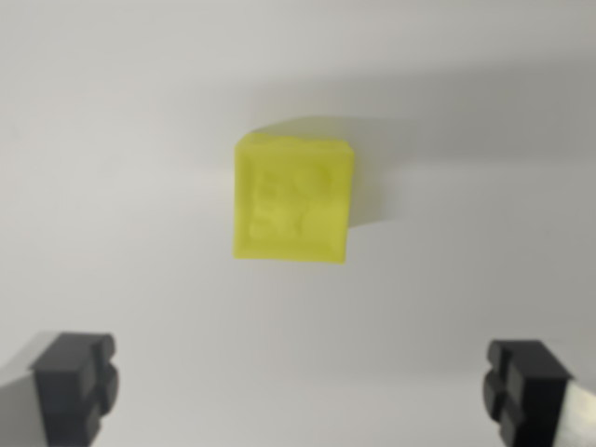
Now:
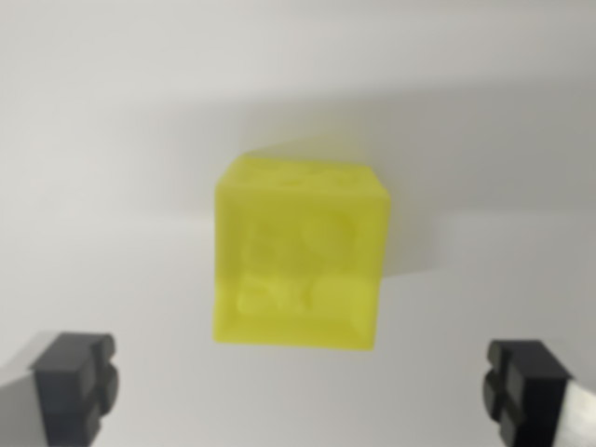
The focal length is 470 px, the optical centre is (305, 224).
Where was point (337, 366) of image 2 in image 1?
[324, 296]
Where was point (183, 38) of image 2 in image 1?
[209, 46]
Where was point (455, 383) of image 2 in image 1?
[415, 309]
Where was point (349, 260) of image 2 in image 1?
[327, 198]
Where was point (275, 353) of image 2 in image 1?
[276, 285]
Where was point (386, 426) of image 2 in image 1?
[363, 345]
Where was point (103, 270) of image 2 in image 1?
[147, 220]
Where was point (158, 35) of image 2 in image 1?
[191, 44]
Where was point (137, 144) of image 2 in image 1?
[174, 123]
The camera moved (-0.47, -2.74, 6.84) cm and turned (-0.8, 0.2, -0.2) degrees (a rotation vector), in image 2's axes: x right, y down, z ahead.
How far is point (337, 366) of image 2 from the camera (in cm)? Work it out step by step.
Match in image 1: (324, 296)
Lens distortion: small
Corrected for the turn = (324, 296) rotated by (0.8, -0.2, 0.2) degrees = (322, 289)
Parallax in y = 289 - 366 = -77 px
Pixels from centre = 289 - 224 = 65 px
Depth = (focal length * move down - pixels from centre * move ahead) / parallax = (470 * (-2.74) - 65 * 6.84) / (-77) = (-1287.8 - 444.6) / (-77) = -1732.4 / (-77) = 22.5 cm
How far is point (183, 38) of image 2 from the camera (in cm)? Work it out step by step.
Match in image 1: (209, 46)
Lens distortion: small
Corrected for the turn = (209, 46) rotated by (0.8, -0.2, 0.2) degrees = (207, 38)
Parallax in x = 207 - 183 = 24 px
Pixels from centre = 207 - 305 = -98 px
Depth = (focal length * move right - pixels from centre * move ahead) / parallax = (470 * (-0.47) - (-98) * 6.84) / 24 = (-220.9 - (-670.32)) / 24 = 449.42 / 24 = 18.7 cm
